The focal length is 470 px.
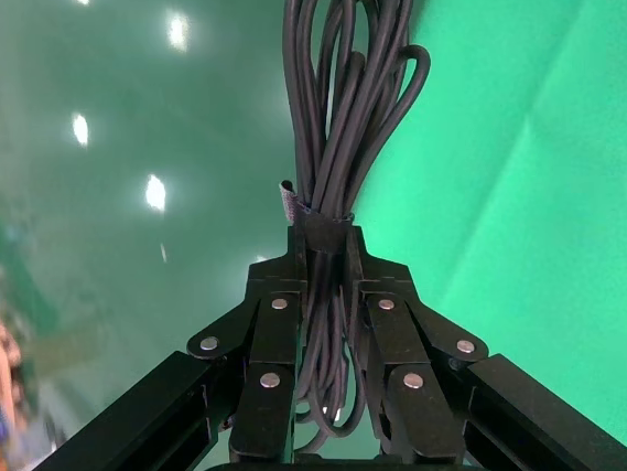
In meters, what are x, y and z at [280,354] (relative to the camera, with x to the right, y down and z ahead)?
(-0.007, 0.025, 0.100)

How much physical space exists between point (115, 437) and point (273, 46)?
28.7 centimetres

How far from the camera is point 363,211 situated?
33.0cm

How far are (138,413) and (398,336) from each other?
0.06 metres

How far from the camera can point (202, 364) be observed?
0.10 m

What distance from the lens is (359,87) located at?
0.14 metres

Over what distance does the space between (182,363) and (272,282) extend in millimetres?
39

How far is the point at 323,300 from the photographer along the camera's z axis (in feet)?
0.52

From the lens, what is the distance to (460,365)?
104 mm

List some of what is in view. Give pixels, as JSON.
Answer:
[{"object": "data cable", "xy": [343, 107]}]

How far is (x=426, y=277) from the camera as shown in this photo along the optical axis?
1.034 ft

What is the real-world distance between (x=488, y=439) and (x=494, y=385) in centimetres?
1.2

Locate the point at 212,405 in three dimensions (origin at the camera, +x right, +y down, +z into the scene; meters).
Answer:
(-0.021, 0.035, 0.099)

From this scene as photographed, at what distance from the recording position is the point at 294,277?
0.14m

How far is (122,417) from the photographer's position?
84 millimetres
